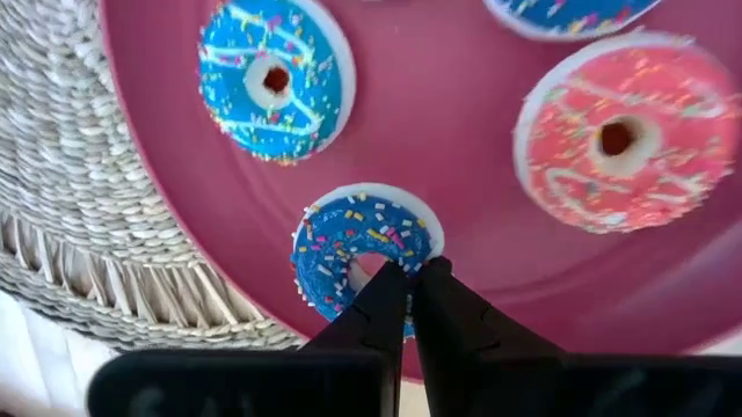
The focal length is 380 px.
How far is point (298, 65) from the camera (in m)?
0.104
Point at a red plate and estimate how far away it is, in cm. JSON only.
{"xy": [465, 174], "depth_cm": 11.4}
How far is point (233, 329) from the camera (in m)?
0.181
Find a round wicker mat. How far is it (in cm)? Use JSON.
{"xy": [80, 232], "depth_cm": 17.6}
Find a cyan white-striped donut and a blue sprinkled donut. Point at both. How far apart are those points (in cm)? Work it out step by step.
Cyan white-striped donut: at (276, 79), depth ≈ 11.4 cm
Blue sprinkled donut: at (347, 246), depth ≈ 10.6 cm
Offset across the image ≈ 5.5 cm
Depth offset = 11.4 - 10.6 = 0.8 cm
Total distance = √(offset across the image² + depth offset²) = √(5.5² + 0.8²) = 5.6 cm
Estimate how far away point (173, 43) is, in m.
0.118
